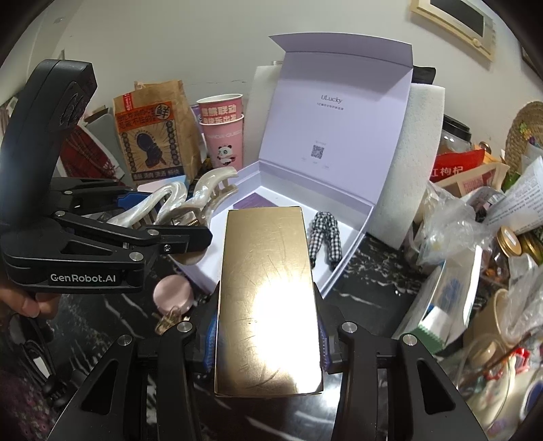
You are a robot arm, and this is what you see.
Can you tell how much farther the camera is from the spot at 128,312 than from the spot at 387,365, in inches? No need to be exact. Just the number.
6
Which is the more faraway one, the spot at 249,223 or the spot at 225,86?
spot at 225,86
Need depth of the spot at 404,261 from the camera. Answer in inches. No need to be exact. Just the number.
11
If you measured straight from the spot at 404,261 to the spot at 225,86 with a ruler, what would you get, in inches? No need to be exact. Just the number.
26
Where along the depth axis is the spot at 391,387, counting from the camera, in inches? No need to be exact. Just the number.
2
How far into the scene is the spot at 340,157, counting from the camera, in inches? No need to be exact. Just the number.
11
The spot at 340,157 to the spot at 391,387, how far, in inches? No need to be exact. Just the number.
12
